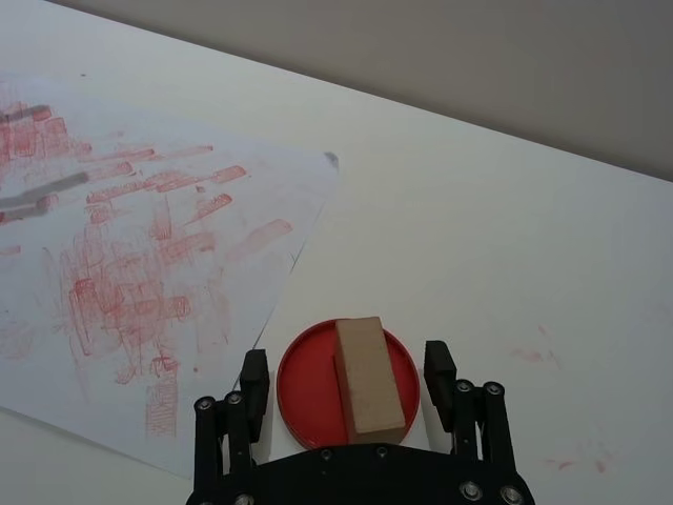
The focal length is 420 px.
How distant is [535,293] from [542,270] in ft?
0.063

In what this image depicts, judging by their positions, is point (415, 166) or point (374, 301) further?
point (415, 166)

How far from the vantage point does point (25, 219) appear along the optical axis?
23.6 centimetres

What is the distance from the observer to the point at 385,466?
0.107 metres

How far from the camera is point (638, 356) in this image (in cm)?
21.8

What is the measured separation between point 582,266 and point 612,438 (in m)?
0.105

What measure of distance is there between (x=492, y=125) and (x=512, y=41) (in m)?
0.067

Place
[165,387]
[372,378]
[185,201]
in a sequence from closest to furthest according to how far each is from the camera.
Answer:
[372,378] → [165,387] → [185,201]

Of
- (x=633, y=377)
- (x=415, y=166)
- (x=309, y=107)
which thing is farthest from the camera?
(x=309, y=107)

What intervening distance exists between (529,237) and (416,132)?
115 millimetres

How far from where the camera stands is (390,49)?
31.7 centimetres

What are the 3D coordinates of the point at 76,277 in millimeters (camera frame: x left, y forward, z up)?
(135, 216, -13)

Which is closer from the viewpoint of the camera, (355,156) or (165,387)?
(165,387)

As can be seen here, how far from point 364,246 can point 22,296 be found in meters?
0.183

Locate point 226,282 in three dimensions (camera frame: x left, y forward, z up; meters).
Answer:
(0.058, 0.222, -0.016)

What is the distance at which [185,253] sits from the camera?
0.760 ft

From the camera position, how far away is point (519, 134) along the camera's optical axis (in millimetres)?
325

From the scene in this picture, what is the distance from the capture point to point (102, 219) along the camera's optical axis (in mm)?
241

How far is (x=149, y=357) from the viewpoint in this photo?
0.634 ft

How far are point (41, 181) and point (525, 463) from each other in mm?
307

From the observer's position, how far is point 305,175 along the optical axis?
11.14 inches

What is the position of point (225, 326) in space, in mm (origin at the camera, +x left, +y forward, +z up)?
(54, 206, -37)

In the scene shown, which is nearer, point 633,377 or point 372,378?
point 372,378
